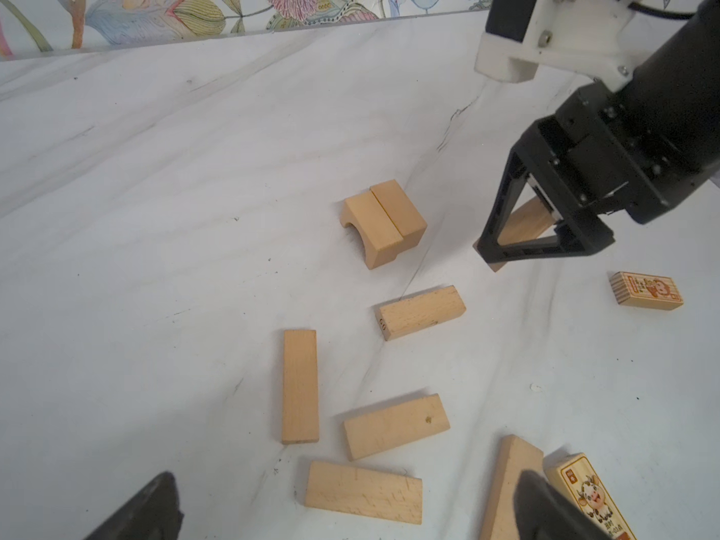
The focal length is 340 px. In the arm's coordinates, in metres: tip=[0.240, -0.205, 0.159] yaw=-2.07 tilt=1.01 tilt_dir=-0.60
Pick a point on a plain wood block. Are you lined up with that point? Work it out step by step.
Plain wood block: pixel (299, 385)
Where the gripper would land, going straight down: (310, 507)
Error right in the image: about -0.011 m
Error up in the image: about 0.071 m
Image right, in the arm's axes = (cos(yaw), sin(yaw)) = (cos(-2.07), sin(-2.07)) = (-0.479, -0.878)
Image up, in the arm's axes = (-sin(yaw), cos(yaw)) = (0.878, -0.479)
Move = error right * image right + error up * image up = -0.011 * (-0.479, -0.878) + 0.071 * (0.878, -0.479) = (0.068, -0.024) m
Target = tip + move = (0.240, -0.205) + (0.068, -0.024) = (0.308, -0.229) m
Length of the move = sqrt(0.068^2 + (-0.024)^2) = 0.072 m
Lined up (within 0.02 m)? 0.072 >= 0.02, so no
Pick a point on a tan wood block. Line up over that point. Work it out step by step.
Tan wood block: pixel (429, 308)
Where the gripper would land, going straight down: (310, 507)
Error right in the image: about 0.094 m
Error up in the image: about 0.135 m
Image right, in the arm's axes = (cos(yaw), sin(yaw)) = (cos(-2.07), sin(-2.07)) = (-0.479, -0.878)
Image up, in the arm's axes = (-sin(yaw), cos(yaw)) = (0.878, -0.479)
Move = error right * image right + error up * image up = 0.094 * (-0.479, -0.878) + 0.135 * (0.878, -0.479) = (0.074, -0.147) m
Target = tip + move = (0.240, -0.205) + (0.074, -0.147) = (0.314, -0.352) m
Length of the move = sqrt(0.074^2 + (-0.147)^2) = 0.165 m
Lined up already (within 0.02 m)? 0.165 >= 0.02, so no
